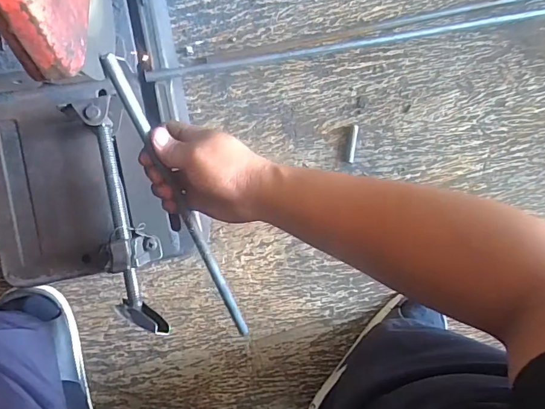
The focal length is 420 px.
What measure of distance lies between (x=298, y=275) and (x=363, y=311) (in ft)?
0.380

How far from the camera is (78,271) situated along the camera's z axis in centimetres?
52.8

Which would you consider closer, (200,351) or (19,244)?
(19,244)

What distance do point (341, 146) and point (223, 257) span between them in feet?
0.796

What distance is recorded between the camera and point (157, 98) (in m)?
0.546

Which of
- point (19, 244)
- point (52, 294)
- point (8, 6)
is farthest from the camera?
point (52, 294)

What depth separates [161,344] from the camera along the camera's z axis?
613 mm

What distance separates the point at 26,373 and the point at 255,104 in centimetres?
44.0

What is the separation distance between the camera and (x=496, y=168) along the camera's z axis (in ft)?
2.169

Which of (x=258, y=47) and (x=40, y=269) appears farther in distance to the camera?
(x=258, y=47)

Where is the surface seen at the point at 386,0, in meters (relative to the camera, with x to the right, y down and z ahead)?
(0.175, -0.314, 0.645)

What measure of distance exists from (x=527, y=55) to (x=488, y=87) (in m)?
0.084

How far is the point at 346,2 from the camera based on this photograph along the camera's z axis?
2.099ft

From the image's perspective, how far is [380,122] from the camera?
645mm

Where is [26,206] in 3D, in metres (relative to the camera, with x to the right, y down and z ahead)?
(-0.309, 0.002, 0.529)

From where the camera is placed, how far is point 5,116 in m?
0.525

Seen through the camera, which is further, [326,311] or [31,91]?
[326,311]

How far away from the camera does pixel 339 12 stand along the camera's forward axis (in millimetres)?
638

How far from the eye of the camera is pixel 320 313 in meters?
0.638

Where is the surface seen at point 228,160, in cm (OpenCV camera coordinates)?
(-3.8, -3.7, 35.7)

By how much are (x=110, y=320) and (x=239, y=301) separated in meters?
0.185

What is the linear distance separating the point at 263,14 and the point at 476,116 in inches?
14.38

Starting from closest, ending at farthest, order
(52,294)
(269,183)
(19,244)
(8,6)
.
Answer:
(8,6) < (269,183) < (19,244) < (52,294)
